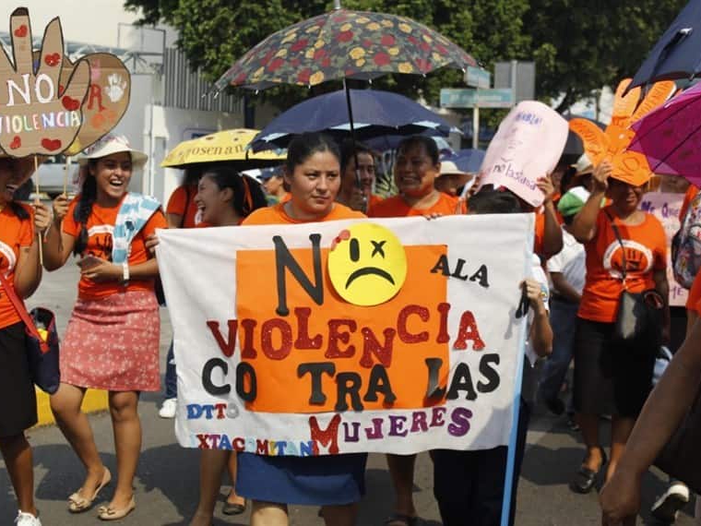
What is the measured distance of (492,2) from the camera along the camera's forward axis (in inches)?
914

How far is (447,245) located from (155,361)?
2.10m

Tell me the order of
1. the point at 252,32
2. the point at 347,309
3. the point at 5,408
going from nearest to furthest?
the point at 347,309 < the point at 5,408 < the point at 252,32

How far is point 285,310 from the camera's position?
397 centimetres

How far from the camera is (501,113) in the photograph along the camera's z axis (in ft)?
83.3

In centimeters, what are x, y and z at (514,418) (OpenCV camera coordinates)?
(61, 58, 399)

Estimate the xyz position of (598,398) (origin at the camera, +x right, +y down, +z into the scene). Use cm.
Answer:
(134, 73, 581)

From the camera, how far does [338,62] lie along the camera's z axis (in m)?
5.12

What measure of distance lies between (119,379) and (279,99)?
61.8ft

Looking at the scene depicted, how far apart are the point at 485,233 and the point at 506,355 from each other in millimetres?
467

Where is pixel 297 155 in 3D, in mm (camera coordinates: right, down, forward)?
(-206, -418, 4173)

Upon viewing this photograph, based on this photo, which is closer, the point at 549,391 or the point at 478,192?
the point at 478,192

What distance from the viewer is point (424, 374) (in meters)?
4.03

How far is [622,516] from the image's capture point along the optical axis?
2.60 metres

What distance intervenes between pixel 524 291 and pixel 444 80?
20.1 metres

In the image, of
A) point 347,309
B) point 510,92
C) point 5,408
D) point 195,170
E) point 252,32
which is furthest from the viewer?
point 252,32

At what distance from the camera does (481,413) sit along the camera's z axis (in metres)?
4.06

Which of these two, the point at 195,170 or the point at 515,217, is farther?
the point at 195,170

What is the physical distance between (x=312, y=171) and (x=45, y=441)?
3684 mm

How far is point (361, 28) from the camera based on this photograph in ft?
17.5

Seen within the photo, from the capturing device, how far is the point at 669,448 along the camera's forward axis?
258 cm

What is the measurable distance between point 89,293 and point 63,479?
129 cm

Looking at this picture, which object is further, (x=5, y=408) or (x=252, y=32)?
(x=252, y=32)
